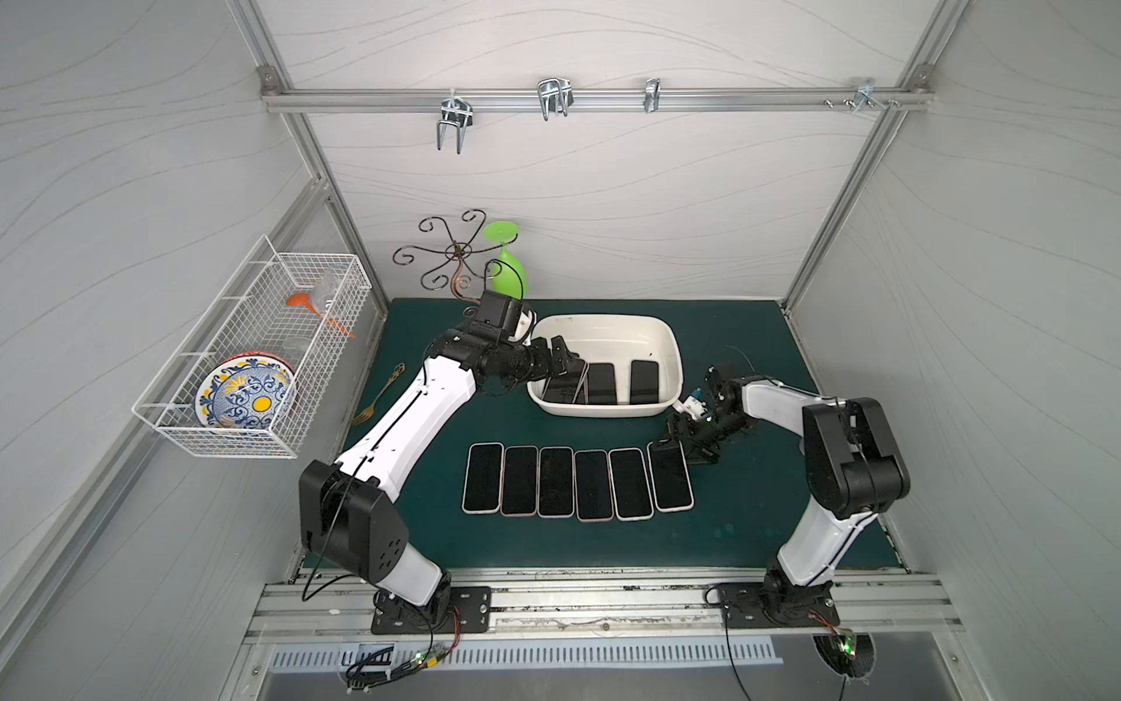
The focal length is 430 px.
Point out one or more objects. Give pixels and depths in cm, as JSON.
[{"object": "mint green case phone", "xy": [555, 483], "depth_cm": 89.0}, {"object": "rose case phone", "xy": [521, 465], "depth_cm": 92.0}, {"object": "cream case phone", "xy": [628, 473], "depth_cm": 90.4}, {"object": "right metal bracket", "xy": [865, 94], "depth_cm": 78.1}, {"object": "black metal cup stand", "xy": [432, 280], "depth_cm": 82.7}, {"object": "red black wire bundle", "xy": [369, 670], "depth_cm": 69.1}]
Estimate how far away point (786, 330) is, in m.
1.188
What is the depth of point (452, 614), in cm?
73.8
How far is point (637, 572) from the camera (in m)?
0.820
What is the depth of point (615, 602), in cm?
76.6
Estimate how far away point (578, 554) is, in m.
0.834
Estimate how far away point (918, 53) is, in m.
0.781
